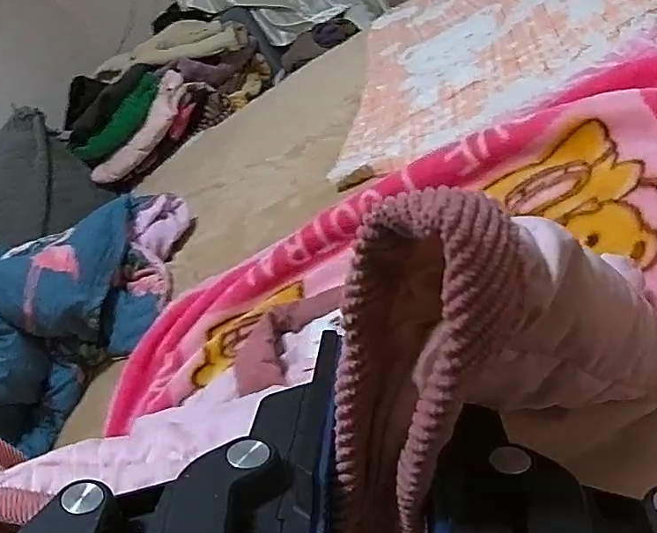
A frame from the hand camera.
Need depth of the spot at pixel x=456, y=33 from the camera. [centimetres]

99.6 cm

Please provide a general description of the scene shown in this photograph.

A black gripper is positioned at a pale pink quilted garment with ribbed edging, which lies over a bright pink blanket bearing yellow cartoon figures. A blue garment lies to the left, and a pile of assorted clothing is visible in the background. An orange-and-white patterned cloth is spread out at the upper right.

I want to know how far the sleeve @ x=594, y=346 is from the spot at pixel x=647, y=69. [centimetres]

51.5 cm

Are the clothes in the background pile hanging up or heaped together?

Heaped together

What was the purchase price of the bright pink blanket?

The price of the blanket cannot be determined from the photograph.

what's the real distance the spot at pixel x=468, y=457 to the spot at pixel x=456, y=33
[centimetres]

106.9 cm

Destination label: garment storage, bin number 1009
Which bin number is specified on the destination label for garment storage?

Bin number 1009

